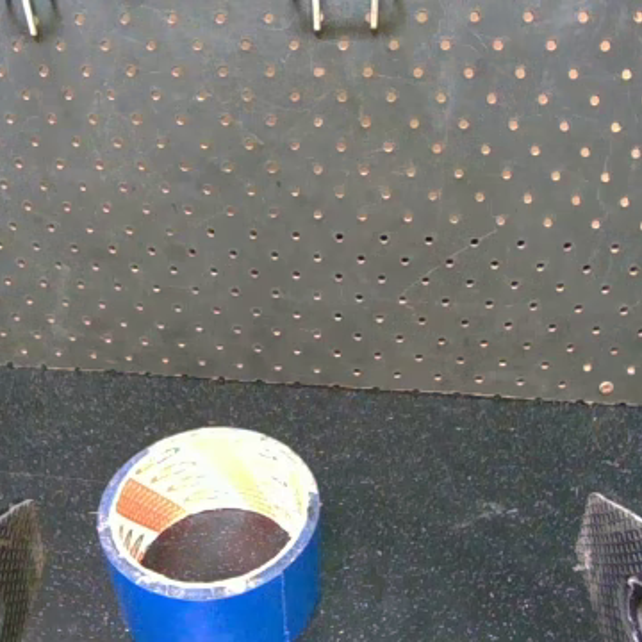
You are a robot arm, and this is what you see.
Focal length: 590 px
The left/right gap between the gripper fingers and the tape roll at (216, 469) measures 49 millimetres left.
The forward offset of the pegboard at (514, 198) from the gripper's fingertips along the gripper's axis is 239 millimetres.
Relative to the camera, the tape roll at (216, 469) sits at a depth of 284 millimetres.
To line up with the pegboard at (514, 198), the gripper must shift right.
